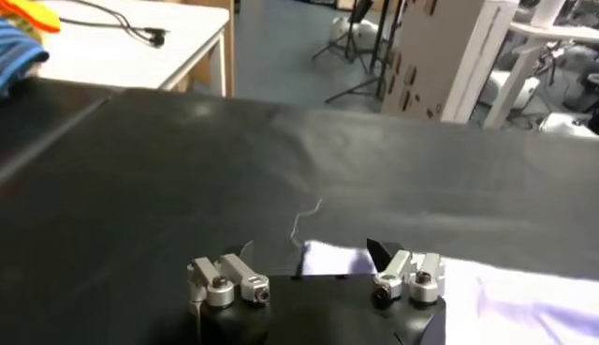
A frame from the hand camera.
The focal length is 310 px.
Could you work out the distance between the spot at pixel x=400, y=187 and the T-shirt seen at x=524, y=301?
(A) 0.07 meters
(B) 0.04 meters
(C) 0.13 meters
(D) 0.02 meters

C

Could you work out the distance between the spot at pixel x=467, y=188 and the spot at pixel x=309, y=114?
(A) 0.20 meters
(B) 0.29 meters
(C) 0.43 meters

A

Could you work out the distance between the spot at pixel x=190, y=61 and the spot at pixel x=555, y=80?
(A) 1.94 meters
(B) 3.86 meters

B

